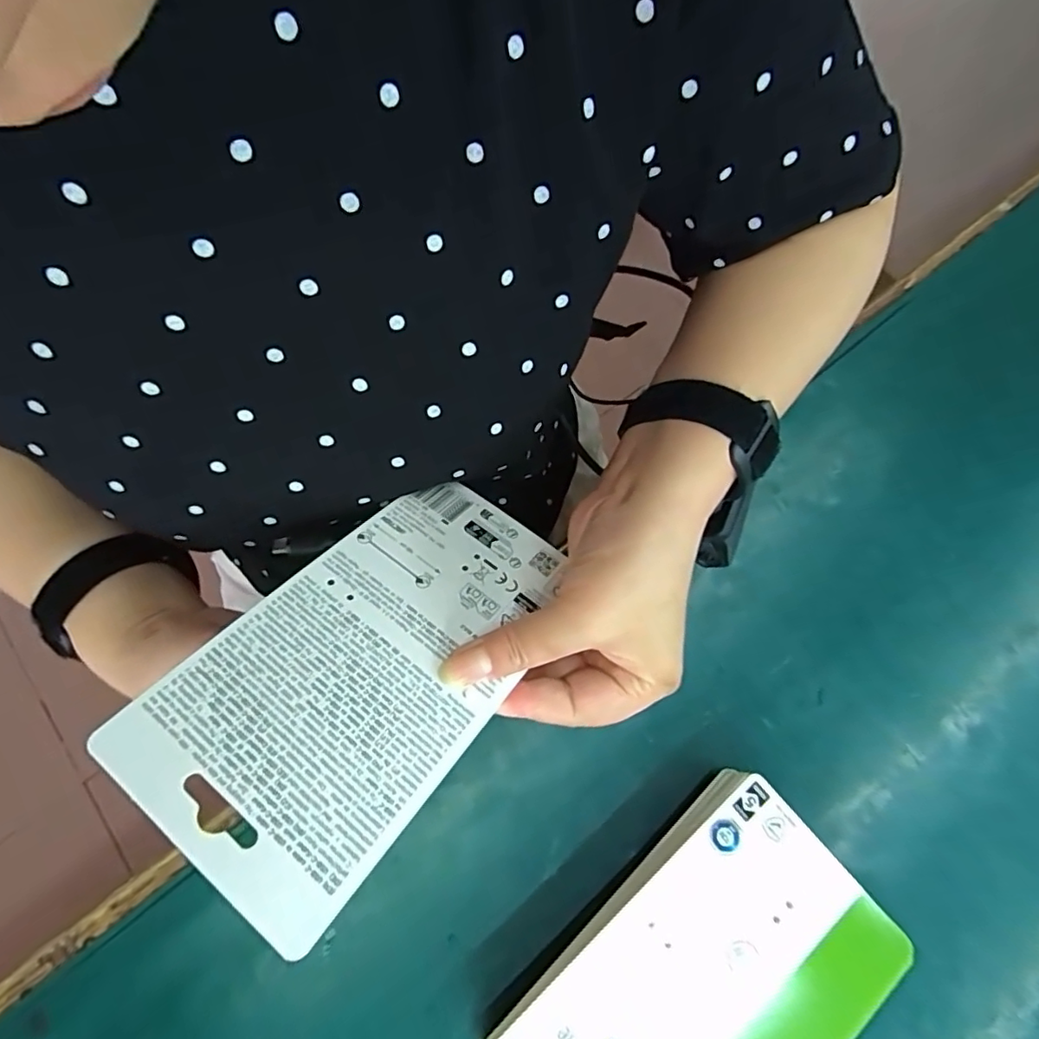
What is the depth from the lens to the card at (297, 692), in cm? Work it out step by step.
Edge pixels: (194, 867), (538, 535)
True size parallel to the image plane ≈ 19.2 cm
Size in the image = √((538 - 194)² + (867 - 535)²) = 478 px
Focal length ≈ 570 px
Depth = focal length × true size / size in the image = 570 × 19.2 / 478 = 22.9 cm
